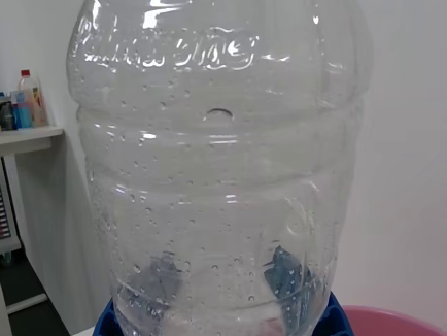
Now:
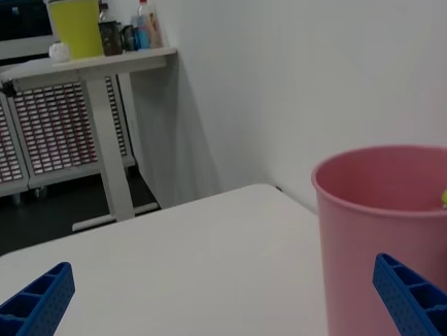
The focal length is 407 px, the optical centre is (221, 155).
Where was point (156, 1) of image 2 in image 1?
[39, 74]
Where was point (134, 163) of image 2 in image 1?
[20, 246]
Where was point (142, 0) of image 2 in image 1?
[24, 73]
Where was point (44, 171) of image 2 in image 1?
out of view
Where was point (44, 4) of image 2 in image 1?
out of view
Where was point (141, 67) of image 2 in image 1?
[20, 149]
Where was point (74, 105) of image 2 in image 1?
out of view
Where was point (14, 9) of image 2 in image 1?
out of view
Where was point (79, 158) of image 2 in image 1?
out of view
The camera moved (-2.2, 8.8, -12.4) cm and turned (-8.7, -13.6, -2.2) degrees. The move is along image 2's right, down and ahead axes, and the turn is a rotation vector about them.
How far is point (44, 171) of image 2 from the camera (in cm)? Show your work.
In image 1: out of view, so can't triangulate
Depth ~ 335.5 cm
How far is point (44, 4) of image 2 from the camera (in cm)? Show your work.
In image 1: out of view, so can't triangulate
Depth ~ 331.8 cm
